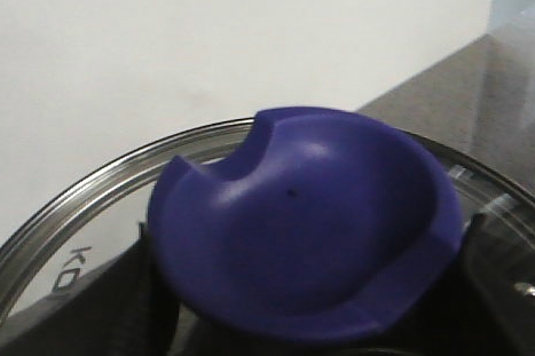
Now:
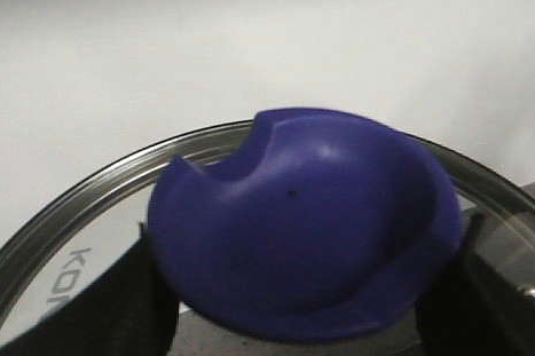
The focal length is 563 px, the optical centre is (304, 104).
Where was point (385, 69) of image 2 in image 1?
[17, 62]
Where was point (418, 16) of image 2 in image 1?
out of view
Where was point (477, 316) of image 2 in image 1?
on the gripper
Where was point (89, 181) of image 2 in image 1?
moved
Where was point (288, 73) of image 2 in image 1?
out of view
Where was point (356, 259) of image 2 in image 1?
on the gripper
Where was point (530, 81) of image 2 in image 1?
[237, 52]
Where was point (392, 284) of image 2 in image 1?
on the gripper
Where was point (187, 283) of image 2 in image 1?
on the gripper
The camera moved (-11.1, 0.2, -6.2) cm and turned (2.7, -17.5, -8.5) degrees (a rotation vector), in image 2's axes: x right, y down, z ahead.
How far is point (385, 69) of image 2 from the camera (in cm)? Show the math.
In image 1: (17, 62)
Lens distortion: small
Without the rotation = (17, 62) rotated by (-2.7, 17.5, 8.5) degrees = (216, 66)
Disparity in x = 216 - 385 = -169 px
Pixels from centre = 216 - 304 = -88 px
Depth = (focal length * move right - pixels from centre * move ahead) / disparity = (563 * (-11.1) - (-88) * (-6.2)) / (-169) = (-6249.3 - 545.6) / (-169) = -6794.9 / (-169) = 40.2 cm
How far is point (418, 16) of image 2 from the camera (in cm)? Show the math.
In image 1: out of view, so can't triangulate
Depth by eye ~ 40.3 cm
